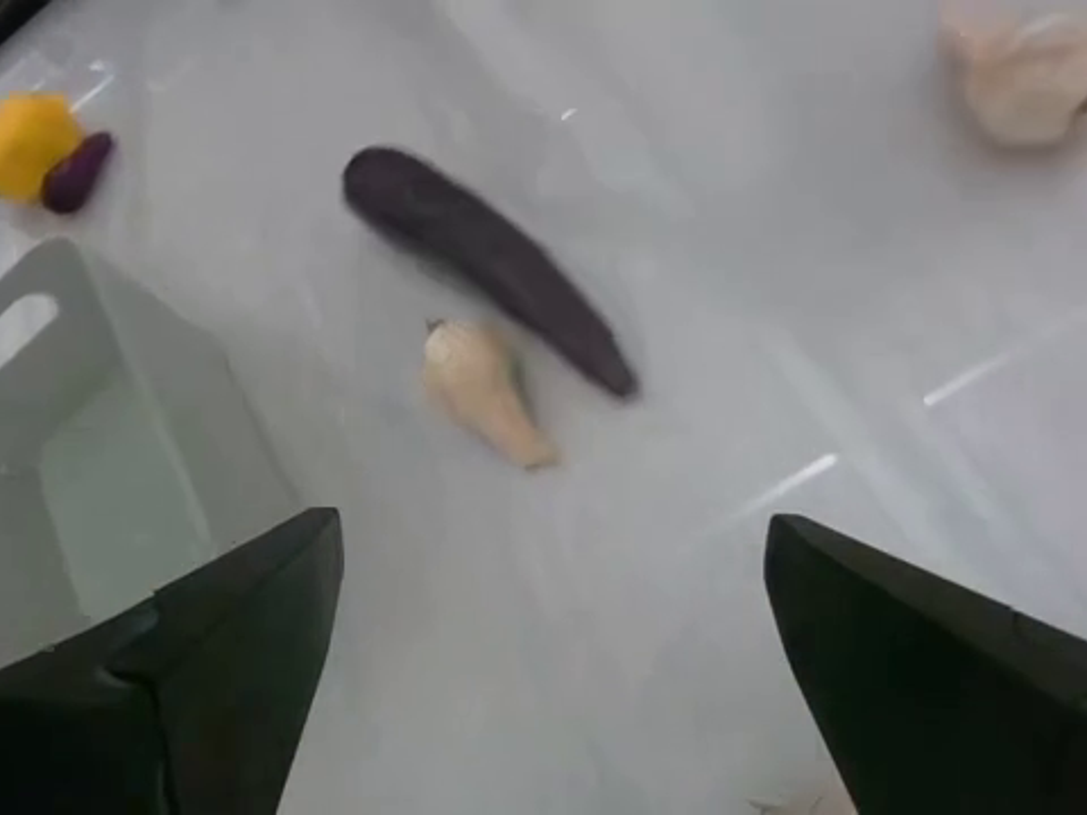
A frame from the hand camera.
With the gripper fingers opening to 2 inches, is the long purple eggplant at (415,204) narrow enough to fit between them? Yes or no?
Yes.
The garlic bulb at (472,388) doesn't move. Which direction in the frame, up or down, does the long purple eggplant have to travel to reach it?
down
